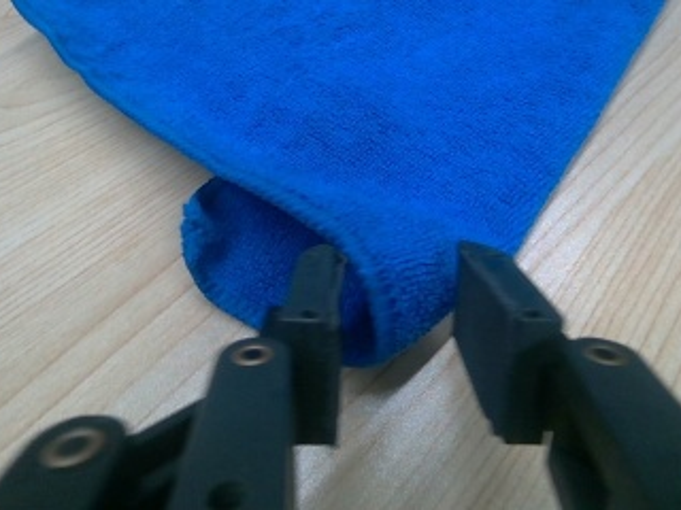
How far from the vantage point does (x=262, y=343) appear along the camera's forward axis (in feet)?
0.237

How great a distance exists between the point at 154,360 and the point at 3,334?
0.147 ft

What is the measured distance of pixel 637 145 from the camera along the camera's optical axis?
144 millimetres

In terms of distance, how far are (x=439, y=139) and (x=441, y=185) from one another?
2.0 cm

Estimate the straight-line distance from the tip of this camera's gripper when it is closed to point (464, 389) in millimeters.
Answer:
32

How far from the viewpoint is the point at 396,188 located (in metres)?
0.125

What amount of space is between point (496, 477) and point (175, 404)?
0.079 m

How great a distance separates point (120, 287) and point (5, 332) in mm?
33

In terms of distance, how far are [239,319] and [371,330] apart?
32 millimetres

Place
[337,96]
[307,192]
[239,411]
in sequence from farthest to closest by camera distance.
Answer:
[337,96] → [307,192] → [239,411]

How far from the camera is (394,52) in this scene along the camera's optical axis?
0.164m

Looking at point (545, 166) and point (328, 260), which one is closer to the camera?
point (328, 260)

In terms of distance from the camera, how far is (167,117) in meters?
0.149

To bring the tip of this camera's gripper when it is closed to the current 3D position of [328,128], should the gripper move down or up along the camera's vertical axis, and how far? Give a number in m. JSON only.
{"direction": "up", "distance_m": 0.045}

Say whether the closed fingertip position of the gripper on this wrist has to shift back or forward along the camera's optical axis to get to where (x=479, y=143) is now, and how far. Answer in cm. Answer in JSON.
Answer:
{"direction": "forward", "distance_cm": 2.2}

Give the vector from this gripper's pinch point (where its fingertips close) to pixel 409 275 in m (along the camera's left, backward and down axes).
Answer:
(-0.001, 0.019, -0.002)

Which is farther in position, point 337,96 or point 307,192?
point 337,96

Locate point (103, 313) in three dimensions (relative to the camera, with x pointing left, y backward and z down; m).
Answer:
(0.066, -0.129, 0.016)

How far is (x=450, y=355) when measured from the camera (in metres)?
0.116

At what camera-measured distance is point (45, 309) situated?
0.131 m

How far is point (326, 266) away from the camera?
89 millimetres

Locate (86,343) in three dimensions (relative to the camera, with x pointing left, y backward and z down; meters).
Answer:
(0.069, -0.125, 0.024)

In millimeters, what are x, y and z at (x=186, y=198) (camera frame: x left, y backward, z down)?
(48, -146, -18)

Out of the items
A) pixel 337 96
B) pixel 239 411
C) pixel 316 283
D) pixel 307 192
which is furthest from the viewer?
pixel 337 96

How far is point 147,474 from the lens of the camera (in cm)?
6.2

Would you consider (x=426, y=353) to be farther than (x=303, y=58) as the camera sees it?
No

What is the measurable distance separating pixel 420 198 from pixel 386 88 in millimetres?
51
